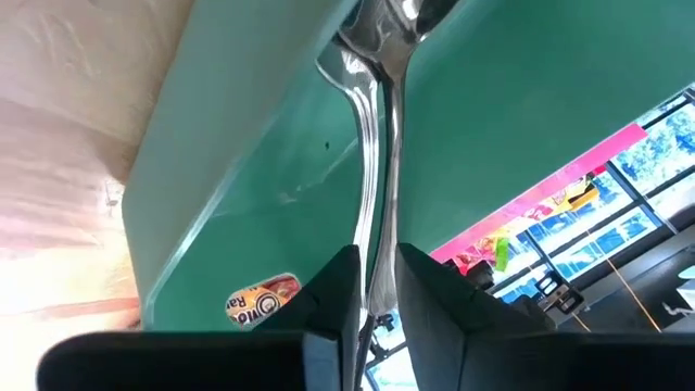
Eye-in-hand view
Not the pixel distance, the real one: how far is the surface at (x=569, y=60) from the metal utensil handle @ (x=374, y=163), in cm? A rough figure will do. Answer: 7 centimeters
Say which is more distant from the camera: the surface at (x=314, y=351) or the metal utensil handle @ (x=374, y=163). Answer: the metal utensil handle @ (x=374, y=163)
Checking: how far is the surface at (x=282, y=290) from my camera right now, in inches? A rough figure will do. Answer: 5 inches
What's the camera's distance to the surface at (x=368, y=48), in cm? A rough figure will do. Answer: 7 centimeters
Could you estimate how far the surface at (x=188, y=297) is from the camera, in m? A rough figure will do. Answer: 0.11 meters
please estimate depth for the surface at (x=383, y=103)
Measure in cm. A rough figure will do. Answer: 9 centimeters
